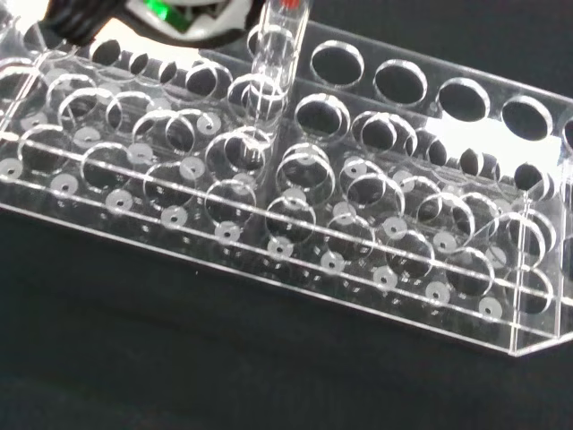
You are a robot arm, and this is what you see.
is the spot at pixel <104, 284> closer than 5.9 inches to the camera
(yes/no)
No

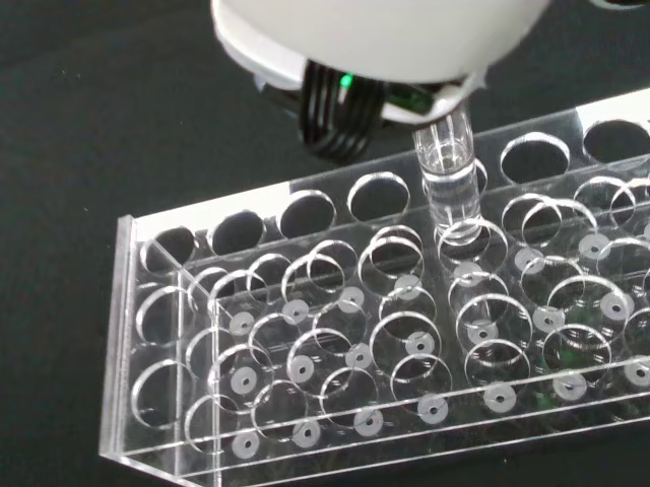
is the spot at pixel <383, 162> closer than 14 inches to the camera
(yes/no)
Yes

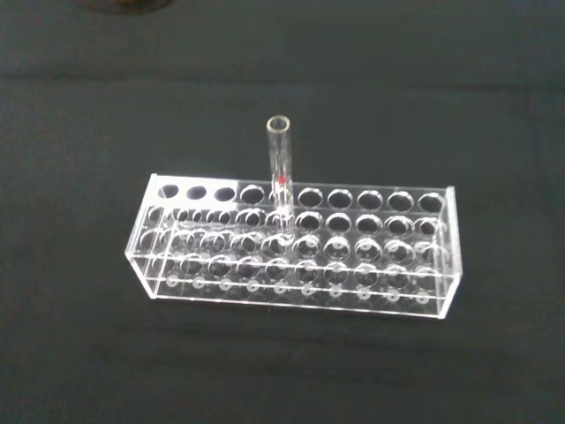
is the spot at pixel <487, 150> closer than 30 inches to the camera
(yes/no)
Yes

